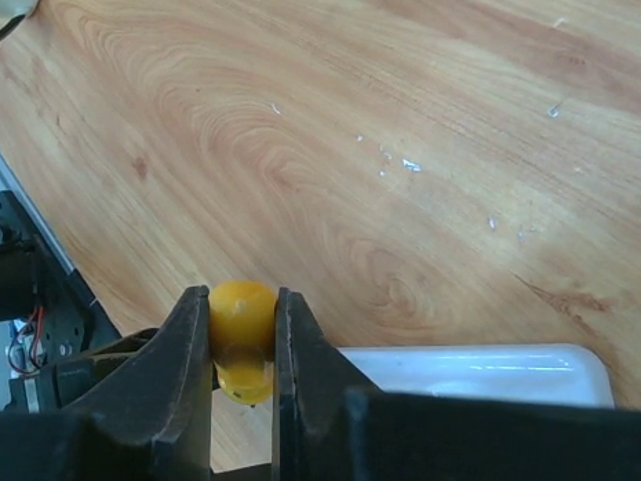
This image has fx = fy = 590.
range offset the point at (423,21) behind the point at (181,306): 0.096 meters.
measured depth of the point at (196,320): 0.115 meters.
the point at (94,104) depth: 0.398 meters.
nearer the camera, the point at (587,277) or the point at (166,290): The point at (587,277).
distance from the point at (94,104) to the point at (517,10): 0.299 meters.
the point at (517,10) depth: 0.199 meters.
